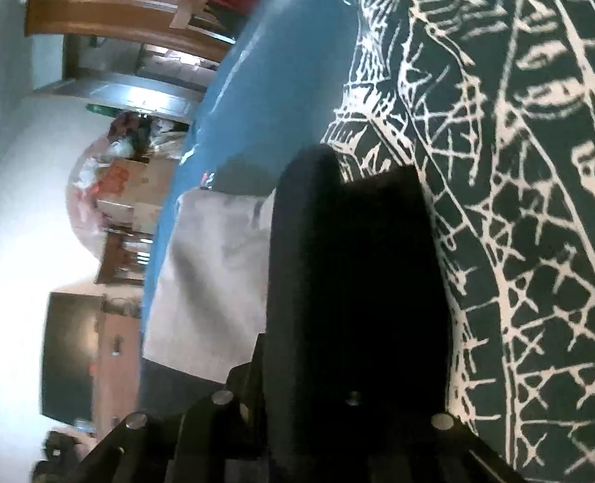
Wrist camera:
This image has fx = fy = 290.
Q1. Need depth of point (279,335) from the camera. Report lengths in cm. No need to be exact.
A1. Approx. 8 centimeters.

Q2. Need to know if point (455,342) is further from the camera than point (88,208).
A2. Nope.

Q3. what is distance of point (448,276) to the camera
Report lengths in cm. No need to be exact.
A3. Approx. 9 centimeters.

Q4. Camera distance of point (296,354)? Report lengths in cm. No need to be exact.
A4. Approx. 7 centimeters.

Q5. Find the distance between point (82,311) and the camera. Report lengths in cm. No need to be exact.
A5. Approx. 144 centimeters.

